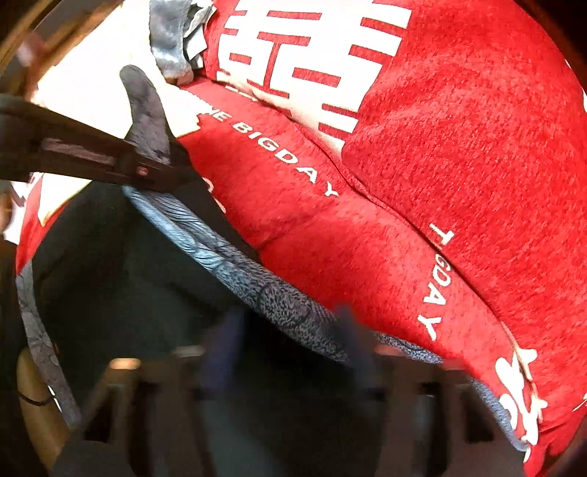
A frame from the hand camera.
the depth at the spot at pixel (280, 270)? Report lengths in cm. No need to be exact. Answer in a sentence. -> The camera is separated from the spot at pixel (280, 270) by 22 cm.
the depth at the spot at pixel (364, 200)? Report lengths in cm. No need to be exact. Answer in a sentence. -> The camera is separated from the spot at pixel (364, 200) by 32 cm.
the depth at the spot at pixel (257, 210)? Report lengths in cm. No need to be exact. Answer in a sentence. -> The camera is separated from the spot at pixel (257, 210) by 25 cm.
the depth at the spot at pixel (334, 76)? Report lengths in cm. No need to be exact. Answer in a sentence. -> The camera is separated from the spot at pixel (334, 76) by 24 cm.
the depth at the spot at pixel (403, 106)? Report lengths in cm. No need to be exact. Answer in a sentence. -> The camera is separated from the spot at pixel (403, 106) by 21 cm.
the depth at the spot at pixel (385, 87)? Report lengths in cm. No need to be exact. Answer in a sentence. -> The camera is separated from the spot at pixel (385, 87) by 21 cm.
